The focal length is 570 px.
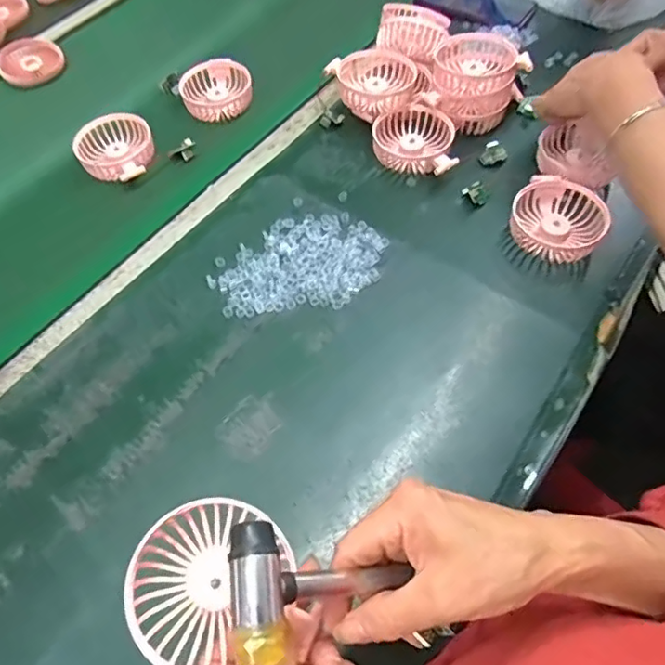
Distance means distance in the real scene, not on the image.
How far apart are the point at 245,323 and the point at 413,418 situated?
179 mm

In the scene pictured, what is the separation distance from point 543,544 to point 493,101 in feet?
1.66

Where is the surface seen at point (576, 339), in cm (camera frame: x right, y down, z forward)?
(21.9, 0.6, 52.0)

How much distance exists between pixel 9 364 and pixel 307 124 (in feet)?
1.38

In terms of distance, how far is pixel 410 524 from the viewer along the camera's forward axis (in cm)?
28.7

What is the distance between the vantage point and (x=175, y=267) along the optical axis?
573 millimetres

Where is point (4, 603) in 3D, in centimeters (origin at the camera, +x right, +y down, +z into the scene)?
(-24.4, 20.1, 41.7)

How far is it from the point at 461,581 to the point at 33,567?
335 millimetres

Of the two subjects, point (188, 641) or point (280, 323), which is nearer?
point (188, 641)

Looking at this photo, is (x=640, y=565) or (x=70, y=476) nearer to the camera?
(x=640, y=565)

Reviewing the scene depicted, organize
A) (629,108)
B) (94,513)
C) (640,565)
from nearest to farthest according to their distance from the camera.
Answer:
(640,565) < (94,513) < (629,108)

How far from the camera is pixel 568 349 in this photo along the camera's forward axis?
0.52 metres

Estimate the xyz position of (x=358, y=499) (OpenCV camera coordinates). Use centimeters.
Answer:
(2.0, 13.1, 44.9)

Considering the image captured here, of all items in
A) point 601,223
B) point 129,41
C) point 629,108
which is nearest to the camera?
point 629,108

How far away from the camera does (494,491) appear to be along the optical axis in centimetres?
44.6

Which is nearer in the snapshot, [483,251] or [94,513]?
[94,513]

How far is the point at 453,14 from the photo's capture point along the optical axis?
77.4 centimetres

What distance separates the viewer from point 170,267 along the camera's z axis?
1.880ft

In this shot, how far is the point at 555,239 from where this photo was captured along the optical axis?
1.865ft

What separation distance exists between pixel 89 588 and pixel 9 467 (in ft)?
0.41

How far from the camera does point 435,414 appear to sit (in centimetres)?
48.5

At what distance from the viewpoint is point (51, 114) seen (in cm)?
78.1

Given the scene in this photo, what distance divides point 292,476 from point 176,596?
0.16m
